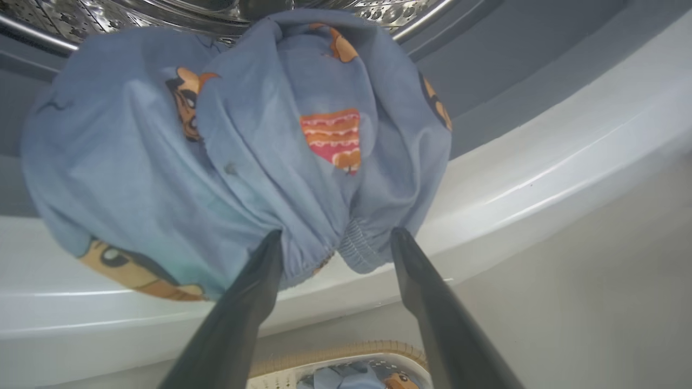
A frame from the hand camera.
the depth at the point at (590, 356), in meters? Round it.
0.41m, roughly.
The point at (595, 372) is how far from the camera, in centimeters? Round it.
Maybe 40cm.
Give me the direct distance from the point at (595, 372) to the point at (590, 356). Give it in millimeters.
24mm or so.
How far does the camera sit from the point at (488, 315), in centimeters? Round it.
Estimated at 43cm.
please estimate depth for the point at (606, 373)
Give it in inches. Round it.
About 16in.
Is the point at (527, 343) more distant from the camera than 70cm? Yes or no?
no
